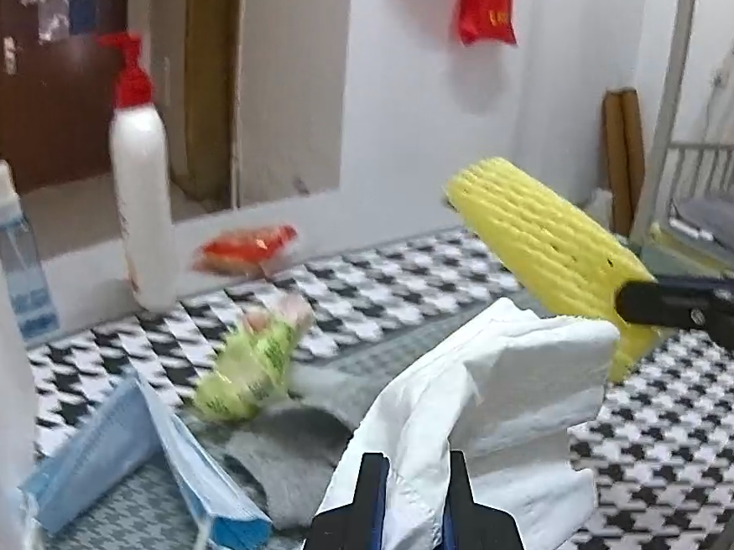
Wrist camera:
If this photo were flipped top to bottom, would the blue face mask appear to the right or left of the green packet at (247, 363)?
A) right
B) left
B)

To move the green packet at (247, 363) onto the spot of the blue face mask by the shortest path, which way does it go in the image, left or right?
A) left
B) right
A)

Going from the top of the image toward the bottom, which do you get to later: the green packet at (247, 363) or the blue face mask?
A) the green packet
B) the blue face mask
B)

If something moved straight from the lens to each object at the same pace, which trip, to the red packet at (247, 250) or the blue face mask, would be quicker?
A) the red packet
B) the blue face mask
B)

